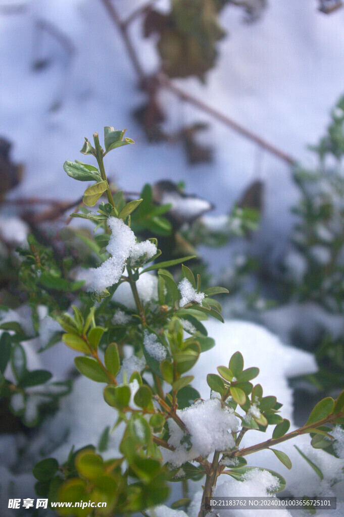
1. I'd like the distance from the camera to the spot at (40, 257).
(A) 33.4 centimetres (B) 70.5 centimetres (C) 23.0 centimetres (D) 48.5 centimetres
C
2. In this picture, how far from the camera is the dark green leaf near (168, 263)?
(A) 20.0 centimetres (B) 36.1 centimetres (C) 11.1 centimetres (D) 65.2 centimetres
A
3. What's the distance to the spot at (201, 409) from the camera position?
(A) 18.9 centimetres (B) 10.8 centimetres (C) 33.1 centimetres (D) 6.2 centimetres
A
